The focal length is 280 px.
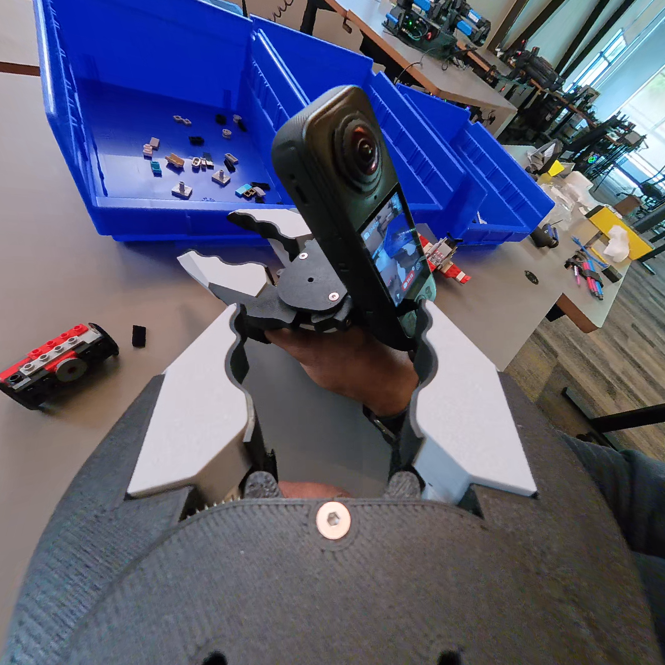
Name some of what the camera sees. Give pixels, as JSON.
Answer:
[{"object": "blue bin", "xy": [72, 118]}]

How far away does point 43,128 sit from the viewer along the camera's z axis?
0.912 feet

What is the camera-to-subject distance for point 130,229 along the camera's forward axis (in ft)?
0.723

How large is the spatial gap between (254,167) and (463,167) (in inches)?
11.50

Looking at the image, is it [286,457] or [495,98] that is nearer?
[286,457]

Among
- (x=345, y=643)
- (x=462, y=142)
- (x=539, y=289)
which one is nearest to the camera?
(x=345, y=643)

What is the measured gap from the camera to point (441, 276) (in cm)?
42.9

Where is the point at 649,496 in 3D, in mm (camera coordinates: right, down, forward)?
(303, 157, 266)

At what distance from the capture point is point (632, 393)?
84.90 inches

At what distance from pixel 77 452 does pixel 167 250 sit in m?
0.178

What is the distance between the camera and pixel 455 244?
1.331 ft

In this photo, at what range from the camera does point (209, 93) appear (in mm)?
394

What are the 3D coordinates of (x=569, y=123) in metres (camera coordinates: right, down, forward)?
(4.005, -3.531, 4.721)

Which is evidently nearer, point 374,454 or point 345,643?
point 345,643

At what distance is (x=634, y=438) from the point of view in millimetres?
1864

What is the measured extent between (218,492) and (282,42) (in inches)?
21.86

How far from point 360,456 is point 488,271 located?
425 millimetres

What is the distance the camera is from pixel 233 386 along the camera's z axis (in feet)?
0.275
